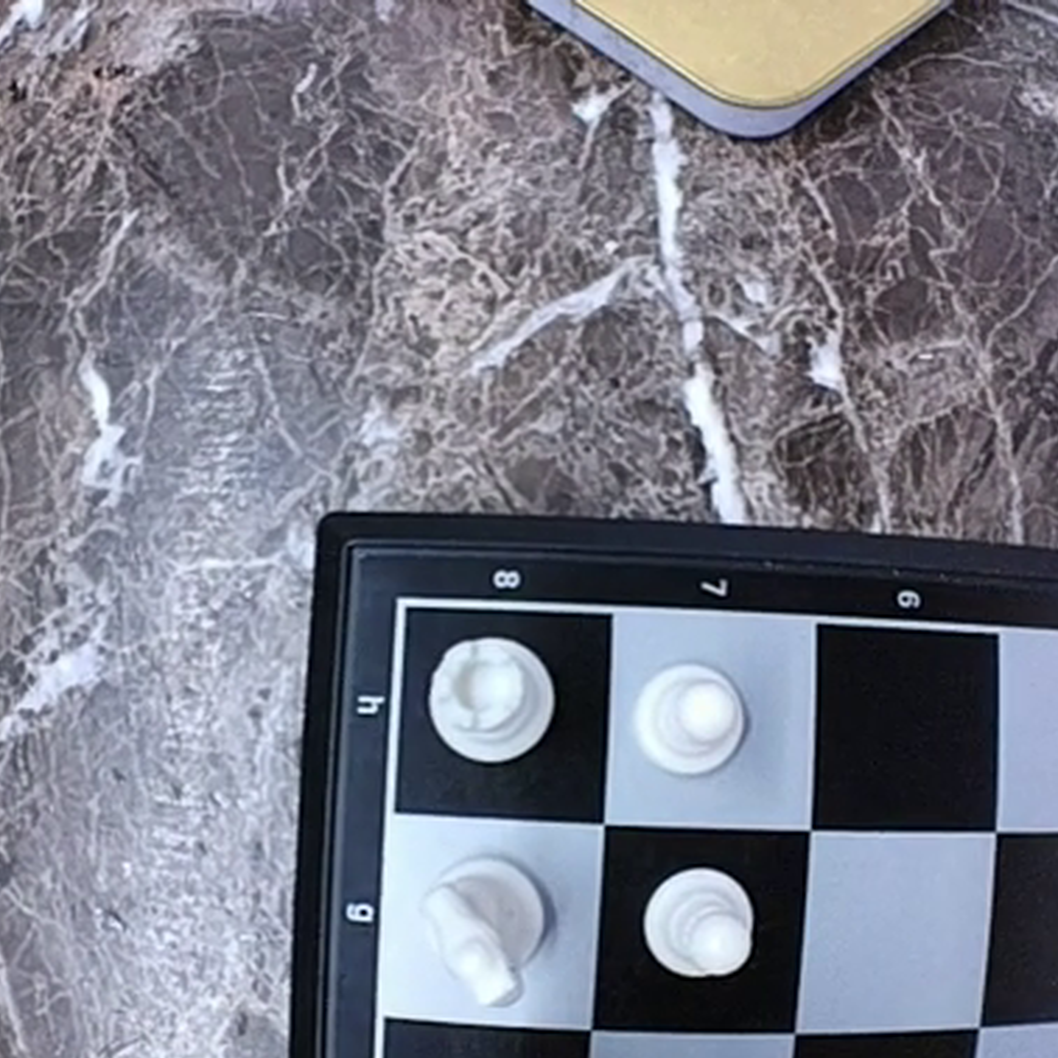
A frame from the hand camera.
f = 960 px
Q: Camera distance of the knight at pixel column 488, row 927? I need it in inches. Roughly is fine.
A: Around 5 in
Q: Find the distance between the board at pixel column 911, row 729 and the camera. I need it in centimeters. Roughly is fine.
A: Around 14 cm
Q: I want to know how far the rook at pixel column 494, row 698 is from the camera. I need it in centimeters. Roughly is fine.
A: Around 13 cm
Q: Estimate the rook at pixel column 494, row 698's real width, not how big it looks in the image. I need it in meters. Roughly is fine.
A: Around 0.02 m
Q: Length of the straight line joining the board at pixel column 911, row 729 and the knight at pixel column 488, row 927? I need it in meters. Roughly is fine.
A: Around 0.07 m
